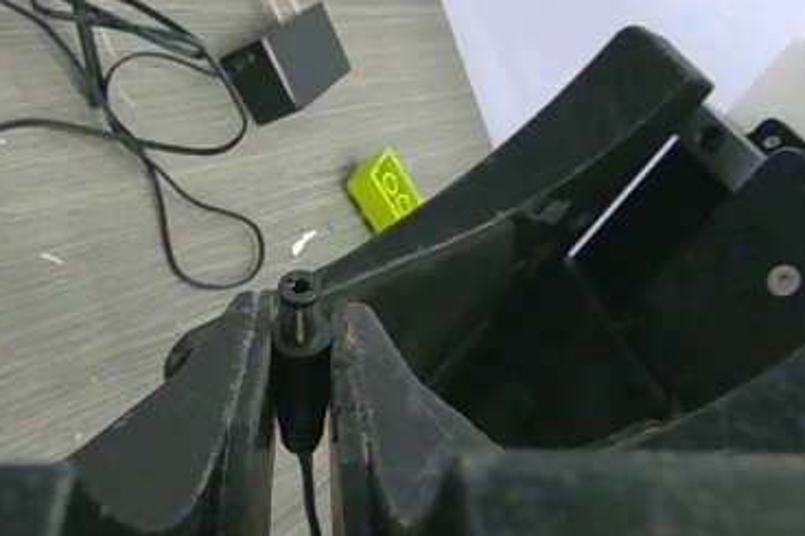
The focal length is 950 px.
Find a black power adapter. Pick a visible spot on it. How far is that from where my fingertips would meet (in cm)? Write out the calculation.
Where the fingertips would meet: pixel (296, 327), depth: about 14.9 cm
Black power adapter: pixel (283, 71), depth: about 49.3 cm
Ahead = object depth - fingertip depth = 49.3 - 14.9 = 34.4 cm
Right of the fingertips: about -1.3 cm
Down from the fingertips: about -9.2 cm
Total distance = sqrt(ahead^2 + right^2 + down^2) = sqrt(34.4^2 + (-1.3)^2 + (-9.2)^2) = 35.6 cm
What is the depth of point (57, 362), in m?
0.365
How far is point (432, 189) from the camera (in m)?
0.648
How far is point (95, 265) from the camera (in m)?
0.394
